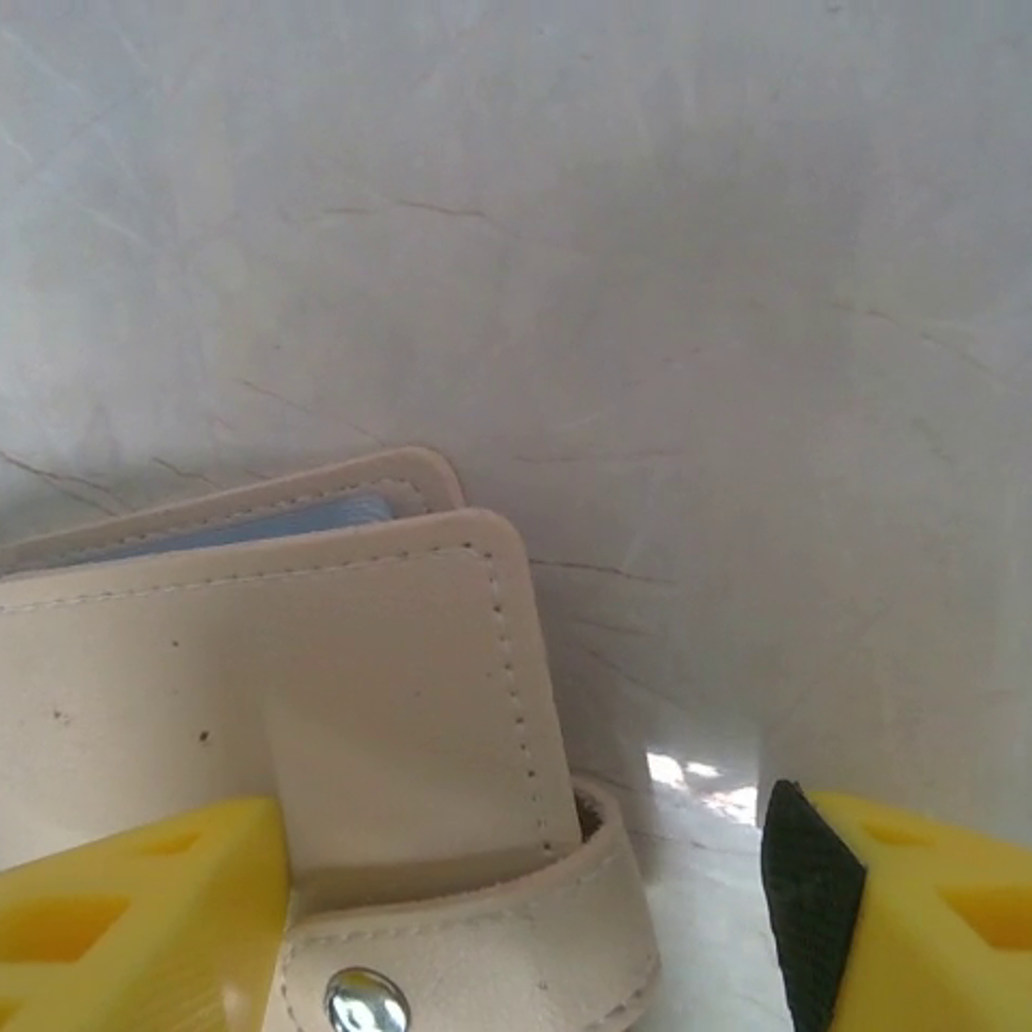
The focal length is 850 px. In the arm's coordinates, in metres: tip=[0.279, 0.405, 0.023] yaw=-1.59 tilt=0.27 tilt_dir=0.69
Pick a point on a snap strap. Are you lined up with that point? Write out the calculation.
Snap strap: at (463, 968)
Spot straight below the gripper: (530, 837)
Error right in the picture ≈ -0.005 m
Error up in the picture ≈ -0.008 m
Picture right, in the arm's axes = (cos(yaw), sin(yaw)) = (cos(-1.59), sin(-1.59)) = (-0.019, -1.000)
Picture up, in the arm's axes = (-sin(yaw), cos(yaw)) = (1.000, -0.019)
Move = error right × picture right + error up × picture up = -0.005 × (-0.019, -1.000) + (-0.008) × (1.000, -0.019) = (-0.008, 0.005) m
New position = tip + move = (0.279, 0.405) + (-0.008, 0.005) = (0.271, 0.410) m
Distance to move = √((-0.008)² + 0.005²) = 0.009 m
Lined up (within 0.02 m)? 0.009 < 0.02, so yes
